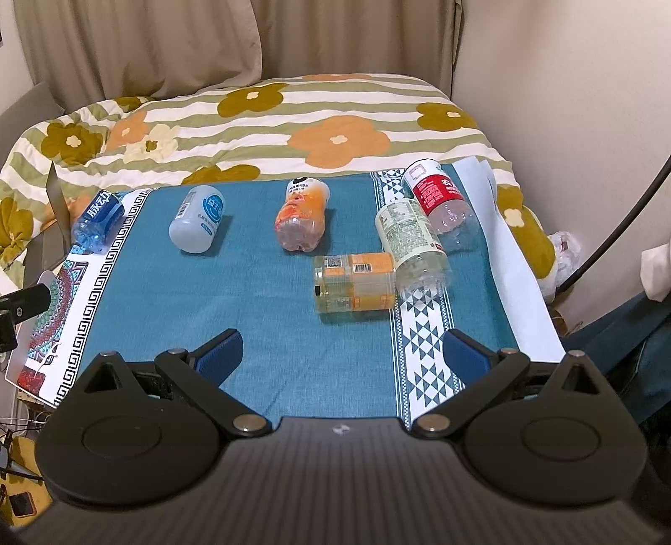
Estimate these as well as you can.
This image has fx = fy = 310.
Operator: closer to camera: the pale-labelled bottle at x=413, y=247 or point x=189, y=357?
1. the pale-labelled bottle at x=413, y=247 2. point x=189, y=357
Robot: 2
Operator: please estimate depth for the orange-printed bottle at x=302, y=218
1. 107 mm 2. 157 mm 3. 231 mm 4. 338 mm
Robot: 4
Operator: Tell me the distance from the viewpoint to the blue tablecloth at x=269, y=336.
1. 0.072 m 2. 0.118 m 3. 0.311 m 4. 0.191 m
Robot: 3
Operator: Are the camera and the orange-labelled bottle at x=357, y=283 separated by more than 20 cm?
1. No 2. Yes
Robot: 2
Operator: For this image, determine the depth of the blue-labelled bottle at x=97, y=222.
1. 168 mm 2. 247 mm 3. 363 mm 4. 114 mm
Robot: 3
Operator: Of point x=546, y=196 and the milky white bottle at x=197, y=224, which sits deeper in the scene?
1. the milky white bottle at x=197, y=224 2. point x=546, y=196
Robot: 2
